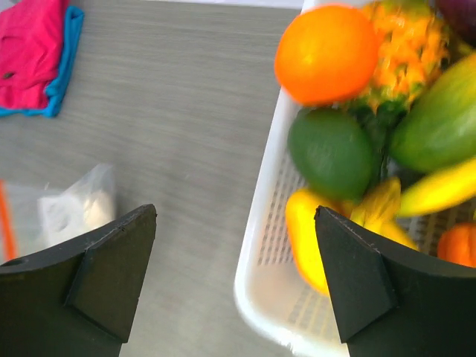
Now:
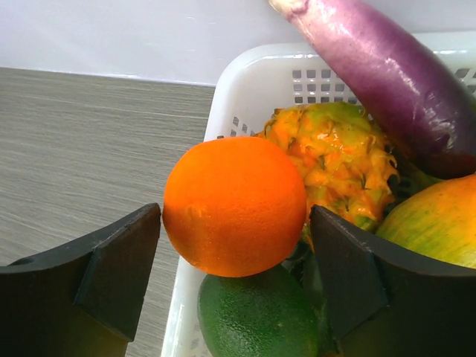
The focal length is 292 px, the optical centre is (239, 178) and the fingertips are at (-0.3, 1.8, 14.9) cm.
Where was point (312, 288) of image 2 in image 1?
[370, 141]
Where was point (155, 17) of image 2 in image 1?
out of view
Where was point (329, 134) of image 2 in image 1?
[397, 16]
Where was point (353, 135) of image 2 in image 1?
[416, 18]
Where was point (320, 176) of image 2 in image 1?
[386, 49]
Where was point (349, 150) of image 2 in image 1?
[411, 29]
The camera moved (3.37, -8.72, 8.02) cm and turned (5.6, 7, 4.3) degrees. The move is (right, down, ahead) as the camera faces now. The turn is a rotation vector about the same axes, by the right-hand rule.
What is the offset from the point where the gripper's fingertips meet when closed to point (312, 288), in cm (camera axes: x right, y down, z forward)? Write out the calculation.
In image 1: (370, 141)
Lens distortion: small
Corrected for the turn = (370, 141) rotated by (-5.6, -7, -4.3) degrees = (326, 163)
Shift in y = 163 - 288 = -125 px
Pixels from centre = 163 - 178 = -15 px
Depth = (focal length · move down - pixels from centre · move ahead) / shift = (292 · (-8.72) - (-15) · 8.02) / (-125) = (-2546.24 - (-120.3)) / (-125) = -2425.94 / (-125) = 19.4 cm
Right of the camera = (x - centre x) · depth / focal length = (312 - 239) · 19.4 / 292 = 4.8 cm
Down from the camera = (y - centre y) · depth / focal length = (288 - 178) · 19.4 / 292 = 7.3 cm
From the fingertips = (right, down, depth) - fingertips = (4.8, 7.3, 19.4) - (-0.3, 1.8, 14.9) = (5.1, 5.5, 4.5) cm
Would the fingertips close on that exact spot? no
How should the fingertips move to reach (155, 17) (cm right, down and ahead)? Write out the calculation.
In image 1: out of view, so can't triangulate
Estimated depth ≈ 24.3 cm
Right of the camera = (x - centre x) · depth / focal length = (155 - 239) · 24.3 / 292 = -7.0 cm
Down from the camera = (y - centre y) · depth / focal length = (17 - 178) · 24.3 / 292 = -13.4 cm
From the fingertips = (right, down, depth) - fingertips = (-7.0, -13.4, 24.3) - (-0.3, 1.8, 14.9) = (-6.7, -15.2, 9.4) cm
Would the fingertips close on that exact spot? no
